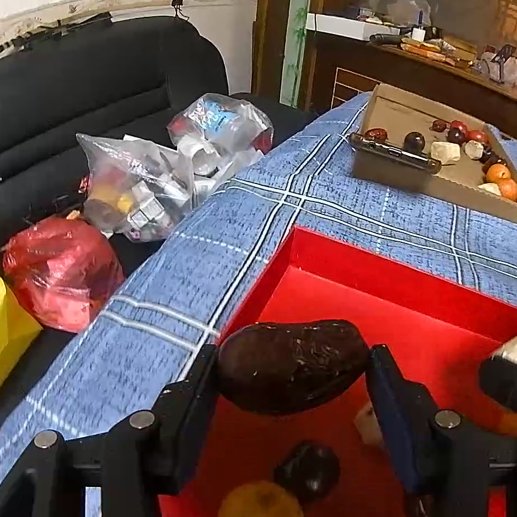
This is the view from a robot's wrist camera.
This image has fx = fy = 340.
### Distance, the red tray at column 439, row 328 to the wrinkled dark date at column 275, row 369, in centimetres?
15.0 cm.

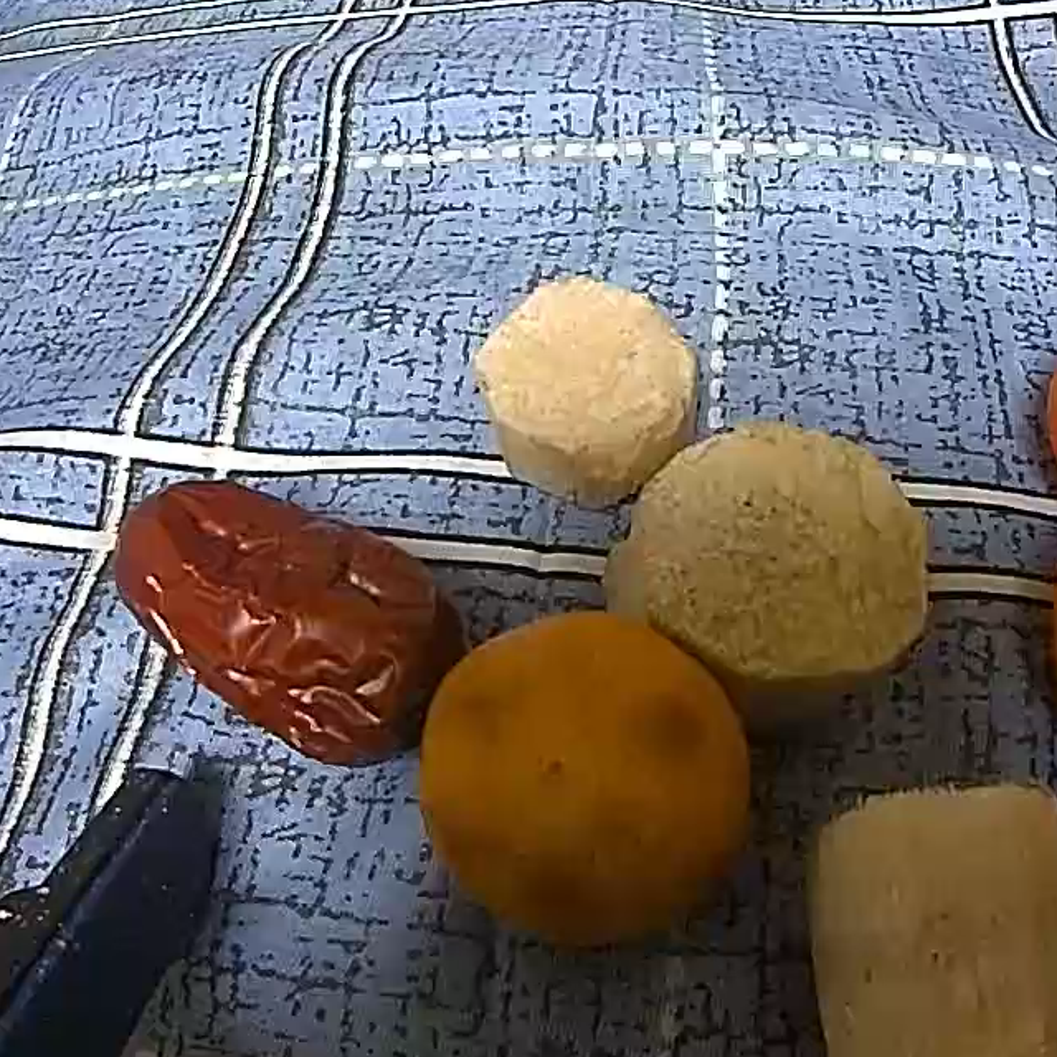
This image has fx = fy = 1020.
### Distance, the dull orange-brown fruit at column 583, row 783 to the wrinkled date at column 299, row 620, in centimetres?
3.5 cm.

